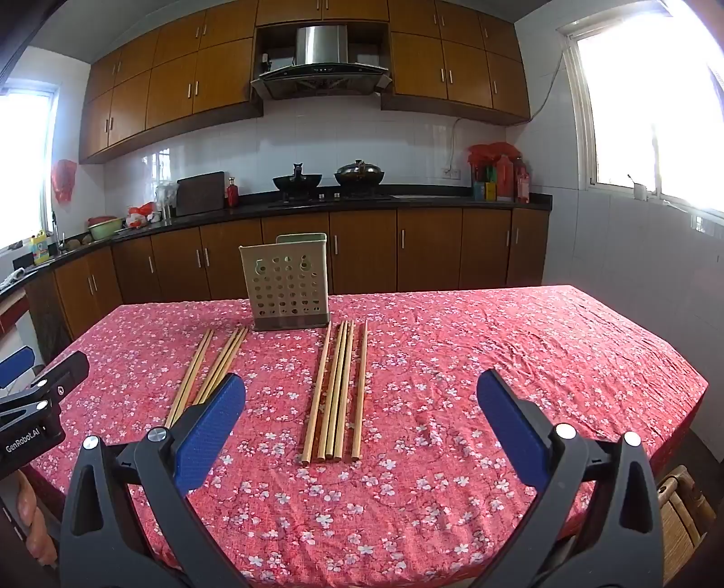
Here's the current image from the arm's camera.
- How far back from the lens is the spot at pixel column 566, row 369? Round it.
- 30 centimeters
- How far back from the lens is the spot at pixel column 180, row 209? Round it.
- 173 centimeters
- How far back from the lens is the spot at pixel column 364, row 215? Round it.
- 150 centimeters
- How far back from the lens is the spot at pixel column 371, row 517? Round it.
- 16 centimeters
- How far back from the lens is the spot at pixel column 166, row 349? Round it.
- 37 centimeters
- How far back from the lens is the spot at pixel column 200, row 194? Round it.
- 174 centimeters
